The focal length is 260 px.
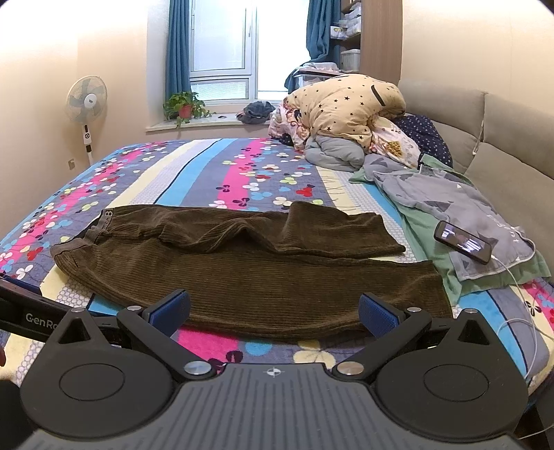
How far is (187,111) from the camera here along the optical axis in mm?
2178

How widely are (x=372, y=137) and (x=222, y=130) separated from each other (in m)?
1.386

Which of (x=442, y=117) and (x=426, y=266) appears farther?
(x=442, y=117)

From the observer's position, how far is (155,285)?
1.554 ft

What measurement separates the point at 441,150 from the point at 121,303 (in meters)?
1.273

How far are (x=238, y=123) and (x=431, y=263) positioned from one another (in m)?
1.945

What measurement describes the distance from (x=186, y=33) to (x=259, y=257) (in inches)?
109.04

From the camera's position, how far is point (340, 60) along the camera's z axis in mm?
2151

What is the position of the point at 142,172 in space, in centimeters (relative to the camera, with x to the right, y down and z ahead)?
(-62.6, -28.0, 108.8)

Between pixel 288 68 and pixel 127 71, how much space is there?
1686 mm

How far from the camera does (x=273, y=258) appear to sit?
571 millimetres

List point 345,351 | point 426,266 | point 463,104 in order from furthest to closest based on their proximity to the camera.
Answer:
point 463,104
point 426,266
point 345,351

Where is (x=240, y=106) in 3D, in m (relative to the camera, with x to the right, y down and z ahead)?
(-0.360, -1.311, 2.475)

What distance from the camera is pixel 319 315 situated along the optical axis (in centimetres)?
44.8

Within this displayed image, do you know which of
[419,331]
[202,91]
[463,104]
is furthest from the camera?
[202,91]

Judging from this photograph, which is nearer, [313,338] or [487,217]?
[313,338]

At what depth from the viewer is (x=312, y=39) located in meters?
2.100

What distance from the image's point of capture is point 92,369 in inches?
1.84

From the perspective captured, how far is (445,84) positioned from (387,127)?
52.7 cm

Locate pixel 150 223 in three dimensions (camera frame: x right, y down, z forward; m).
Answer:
(-0.346, -0.025, 0.661)

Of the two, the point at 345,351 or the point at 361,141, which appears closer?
the point at 345,351

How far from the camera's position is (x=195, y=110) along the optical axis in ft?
7.323

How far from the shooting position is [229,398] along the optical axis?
1.83 inches
